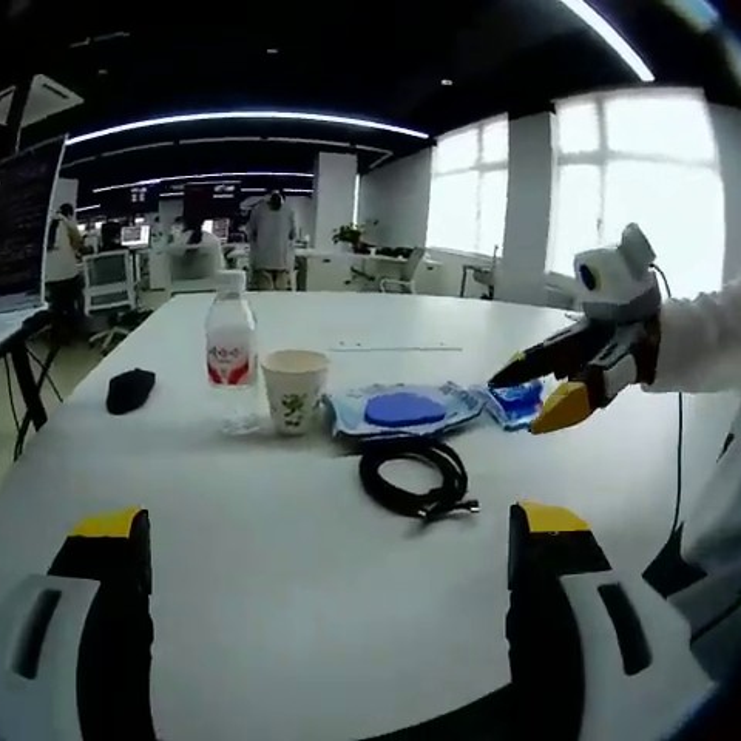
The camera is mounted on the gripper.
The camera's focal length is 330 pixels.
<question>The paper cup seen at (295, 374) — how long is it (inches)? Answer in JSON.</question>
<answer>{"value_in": 3.8}</answer>
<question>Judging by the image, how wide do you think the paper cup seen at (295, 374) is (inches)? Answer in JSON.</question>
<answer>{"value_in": 2.2}</answer>
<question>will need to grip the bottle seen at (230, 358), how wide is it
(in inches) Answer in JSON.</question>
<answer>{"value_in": 1.9}</answer>
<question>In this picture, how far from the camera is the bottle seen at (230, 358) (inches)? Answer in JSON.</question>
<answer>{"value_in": 12.3}</answer>
